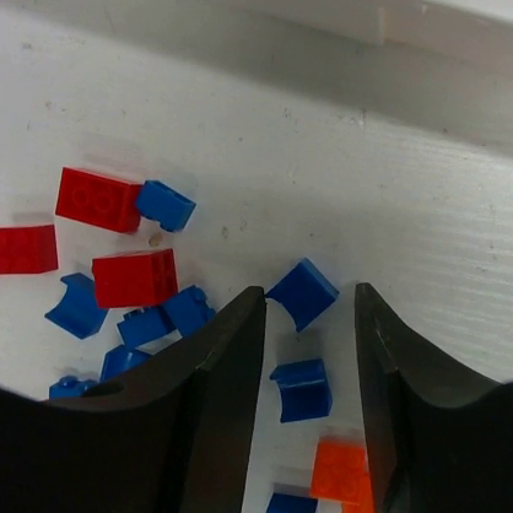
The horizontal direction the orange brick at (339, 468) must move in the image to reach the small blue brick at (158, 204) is left.
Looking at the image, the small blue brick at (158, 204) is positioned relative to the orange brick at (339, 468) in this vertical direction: up.
